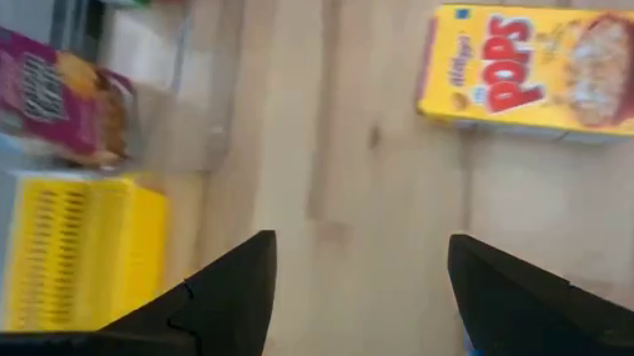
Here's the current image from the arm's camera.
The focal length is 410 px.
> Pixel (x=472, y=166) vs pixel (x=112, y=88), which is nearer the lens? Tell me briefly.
pixel (x=472, y=166)
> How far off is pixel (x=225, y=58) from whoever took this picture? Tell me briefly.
Around 0.35 m.
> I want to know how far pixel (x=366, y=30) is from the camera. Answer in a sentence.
It's about 0.31 m away.
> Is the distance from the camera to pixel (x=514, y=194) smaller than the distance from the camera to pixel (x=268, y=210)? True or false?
true
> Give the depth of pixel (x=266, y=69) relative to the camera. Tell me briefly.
Maybe 0.34 m.
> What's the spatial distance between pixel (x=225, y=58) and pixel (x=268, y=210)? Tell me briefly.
roughly 0.14 m
